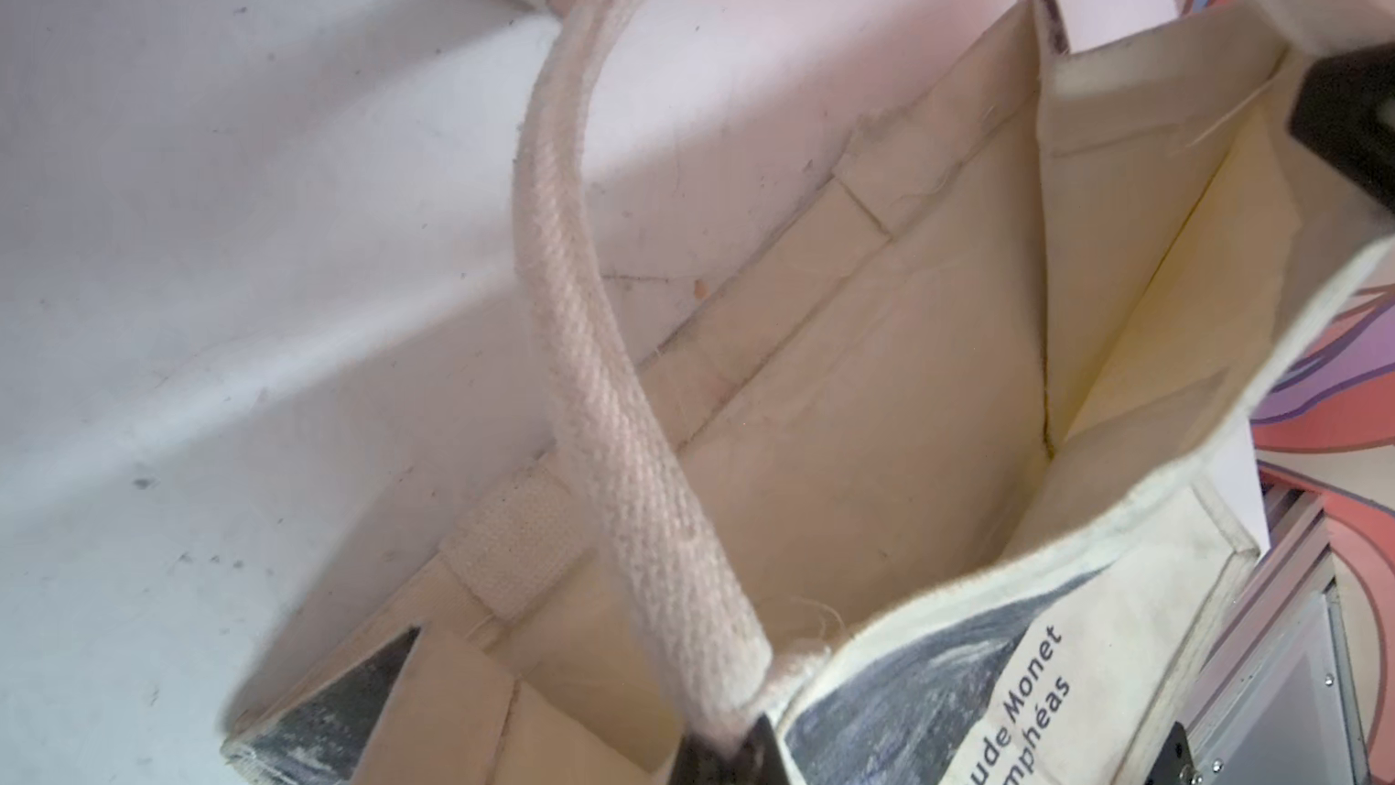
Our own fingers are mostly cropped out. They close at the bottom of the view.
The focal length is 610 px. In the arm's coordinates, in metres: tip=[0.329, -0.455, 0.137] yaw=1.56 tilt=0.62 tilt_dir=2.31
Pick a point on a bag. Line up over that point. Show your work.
Bag: at (829, 456)
Spot straight below the gripper: (552, 547)
Gap right in the image ≈ 0.103 m
Gap up in the image ≈ 0.021 m
Image right, in the arm's axes = (cos(yaw), sin(yaw)) = (cos(1.56), sin(1.56)) = (0.011, 1.000)
Image up, in the arm's axes = (-sin(yaw), cos(yaw)) = (-1.000, 0.011)
Move = gap right · image right + gap up · image up = 0.103 · (0.011, 1.000) + 0.021 · (-1.000, 0.011) = (-0.020, 0.103) m
New position = tip + move = (0.329, -0.455) + (-0.020, 0.103) = (0.309, -0.352) m
Distance to move = √((-0.020)² + 0.103²) = 0.105 m
Lined up already (within 0.02 m)? 0.105 ≥ 0.02, so no
